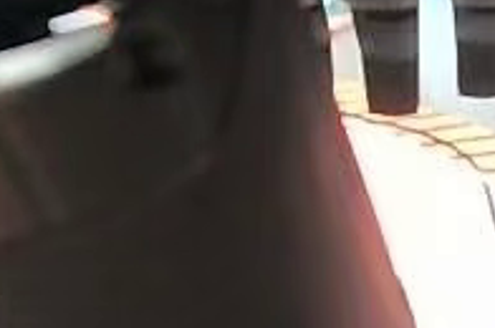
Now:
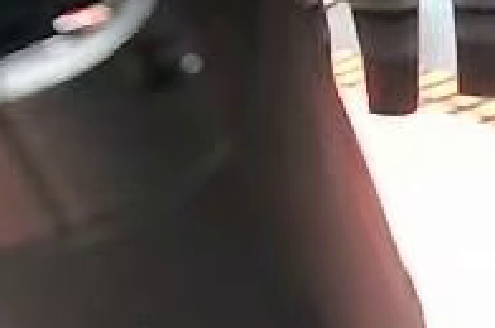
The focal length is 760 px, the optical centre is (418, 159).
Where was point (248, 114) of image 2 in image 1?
on the gripper
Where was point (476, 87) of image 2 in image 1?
on the gripper
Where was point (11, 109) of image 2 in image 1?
on the gripper
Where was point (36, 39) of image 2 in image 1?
on the gripper
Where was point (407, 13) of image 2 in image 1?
on the gripper
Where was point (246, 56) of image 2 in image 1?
on the gripper
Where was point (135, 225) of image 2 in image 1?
on the gripper
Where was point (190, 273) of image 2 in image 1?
on the gripper
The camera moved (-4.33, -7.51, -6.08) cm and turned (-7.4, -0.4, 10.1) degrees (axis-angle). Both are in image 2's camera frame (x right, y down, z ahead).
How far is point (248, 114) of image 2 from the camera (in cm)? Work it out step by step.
Same point in image 1: it moves with the camera, so can't triangulate
Estimated depth ≈ 4.8 cm
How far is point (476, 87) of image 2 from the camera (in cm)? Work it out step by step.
Same point in image 1: it moves with the camera, so can't triangulate
Estimated depth ≈ 17.2 cm
